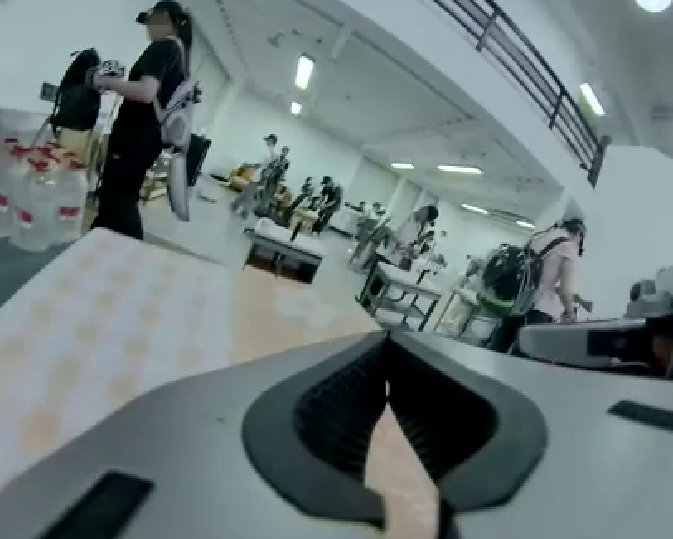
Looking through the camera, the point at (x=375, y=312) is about 2.974 m away.
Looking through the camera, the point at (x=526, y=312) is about 1.307 m away.
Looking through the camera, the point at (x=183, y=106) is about 1.095 m away.
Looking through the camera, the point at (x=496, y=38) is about 1.663 m away.
